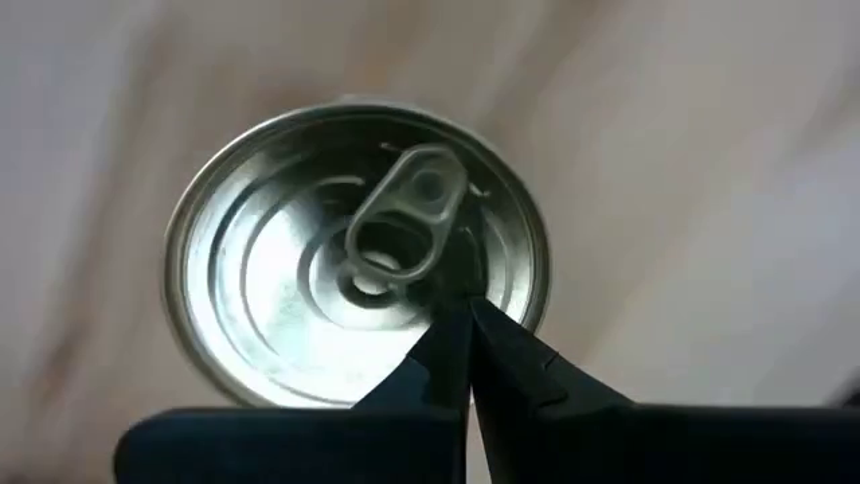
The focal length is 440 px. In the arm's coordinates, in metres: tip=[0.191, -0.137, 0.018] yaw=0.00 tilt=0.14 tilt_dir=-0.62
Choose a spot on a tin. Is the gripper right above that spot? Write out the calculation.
Tin: at (359, 256)
Spot straight below the gripper: (455, 270)
Error right in the picture ≈ -0.029 m
Error up in the picture ≈ 0.007 m
Picture right, in the arm's axes = (cos(yaw), sin(yaw)) = (cos(0.00), sin(0.00)) = (1.000, 0.000)
Picture up, in the arm's axes = (-sin(yaw), cos(yaw)) = (0.000, 1.000)
Move = error right × picture right + error up × picture up = -0.029 × (1.000, 0.000) + 0.007 × (0.000, 1.000) = (-0.029, 0.007) m
Target = tip + move = (0.191, -0.137) + (-0.029, 0.007) = (0.162, -0.130) m
Length of the move = √((-0.029)² + 0.007²) = 0.030 m
Lined up (within 0.02 m)? 0.030 ≥ 0.02, so no
